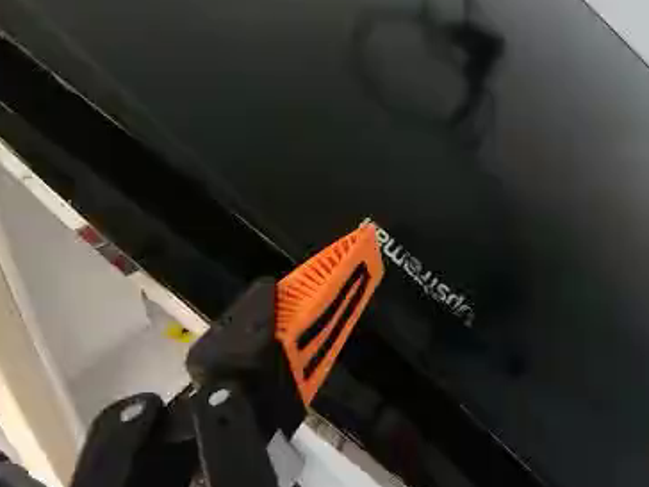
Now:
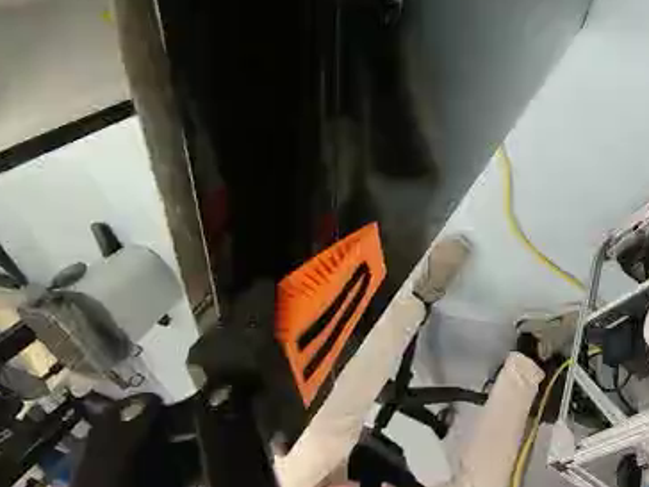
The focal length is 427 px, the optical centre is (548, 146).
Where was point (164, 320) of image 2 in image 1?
out of view
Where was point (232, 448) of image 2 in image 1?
on the gripper
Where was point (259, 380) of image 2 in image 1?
on the gripper
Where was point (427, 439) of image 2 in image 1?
out of view
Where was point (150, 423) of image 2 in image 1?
on the gripper
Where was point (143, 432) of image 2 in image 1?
on the gripper
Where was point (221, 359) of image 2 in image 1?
on the gripper
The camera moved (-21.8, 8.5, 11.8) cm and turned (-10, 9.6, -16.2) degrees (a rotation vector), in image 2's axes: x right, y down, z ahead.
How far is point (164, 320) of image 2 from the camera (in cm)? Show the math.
In image 1: out of view, so can't triangulate
Estimated depth ~ 195.1 cm
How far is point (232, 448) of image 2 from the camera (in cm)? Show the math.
In image 1: it moves with the camera, so can't triangulate
Estimated depth ~ 9.2 cm
